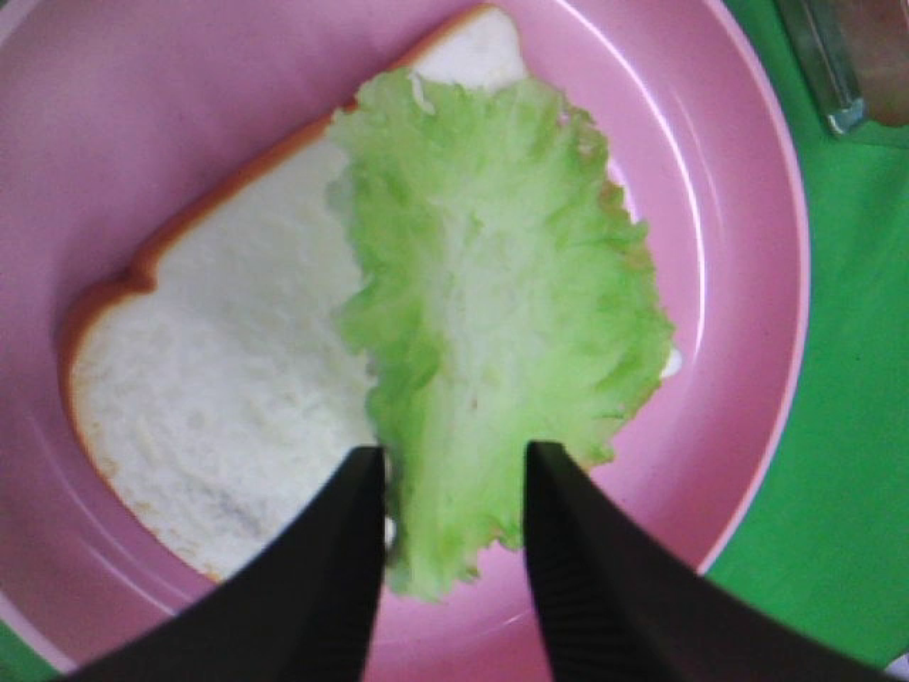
Prompt: In the tool frame, what is the left/right and up/down move toward the plate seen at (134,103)? Use a full sentence.
Response: The in-plane displacement between the gripper axis and the plate amounts to 6.5 cm left and 6.1 cm up.

Prompt: How much should the claw move across and up or down to aim at the lettuce? Use a full sentence.
Response: Before approaching the lettuce, the arm must first move 1.3 cm right and 1.7 cm up.

Prompt: How far ahead, along the approach direction, is the plate from the gripper fingers? Use a full sentence.
Response: Along the gripper's pointing direction, the plate lies ahead of the fingertips by 5.2 cm.

